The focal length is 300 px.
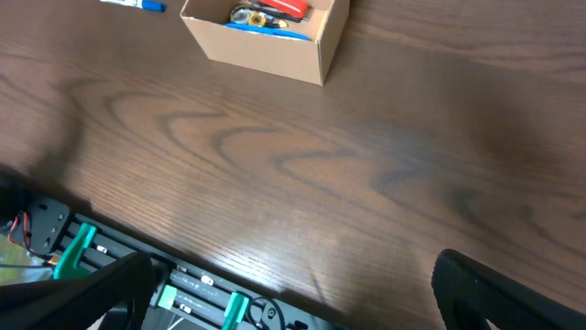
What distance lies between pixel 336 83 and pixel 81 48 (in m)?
0.457

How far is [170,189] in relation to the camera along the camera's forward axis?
0.423 meters

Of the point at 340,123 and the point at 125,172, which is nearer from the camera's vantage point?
the point at 340,123

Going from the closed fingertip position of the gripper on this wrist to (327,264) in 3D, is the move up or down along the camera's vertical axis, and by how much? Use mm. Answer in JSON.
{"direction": "down", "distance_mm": 89}

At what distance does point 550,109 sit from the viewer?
1.240ft

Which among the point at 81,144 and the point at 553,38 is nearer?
the point at 553,38

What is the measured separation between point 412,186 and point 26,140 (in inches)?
23.76

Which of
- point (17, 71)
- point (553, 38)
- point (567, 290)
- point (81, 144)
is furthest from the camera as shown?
point (17, 71)

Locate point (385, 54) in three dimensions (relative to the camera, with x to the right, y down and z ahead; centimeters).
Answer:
(13.9, -16.0, 43.3)

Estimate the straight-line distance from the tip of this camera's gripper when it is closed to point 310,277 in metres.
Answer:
0.291

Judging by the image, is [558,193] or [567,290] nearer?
[567,290]

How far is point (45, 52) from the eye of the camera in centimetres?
53.2

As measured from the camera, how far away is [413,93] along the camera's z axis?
411 millimetres

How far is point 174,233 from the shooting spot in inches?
15.94

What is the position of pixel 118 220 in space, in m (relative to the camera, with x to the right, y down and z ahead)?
(-0.246, 0.081, 0.422)

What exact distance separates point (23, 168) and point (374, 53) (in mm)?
576

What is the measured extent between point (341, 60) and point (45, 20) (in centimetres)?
56.2

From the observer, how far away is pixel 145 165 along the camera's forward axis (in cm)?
44.0

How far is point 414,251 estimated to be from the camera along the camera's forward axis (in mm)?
356

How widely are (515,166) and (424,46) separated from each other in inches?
7.99

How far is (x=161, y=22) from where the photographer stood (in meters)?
0.511

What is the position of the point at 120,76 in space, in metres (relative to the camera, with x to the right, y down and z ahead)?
(-0.284, -0.145, 0.492)

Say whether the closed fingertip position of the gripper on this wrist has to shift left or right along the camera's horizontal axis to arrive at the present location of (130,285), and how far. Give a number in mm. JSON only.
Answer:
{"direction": "left", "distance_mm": 46}

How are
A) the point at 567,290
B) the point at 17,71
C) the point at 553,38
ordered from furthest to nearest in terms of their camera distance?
the point at 17,71 > the point at 553,38 > the point at 567,290

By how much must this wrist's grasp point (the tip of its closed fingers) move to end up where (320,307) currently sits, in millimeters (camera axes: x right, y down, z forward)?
(36, 137, 259)

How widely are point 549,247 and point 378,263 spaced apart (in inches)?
7.60

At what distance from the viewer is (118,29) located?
52.2 cm
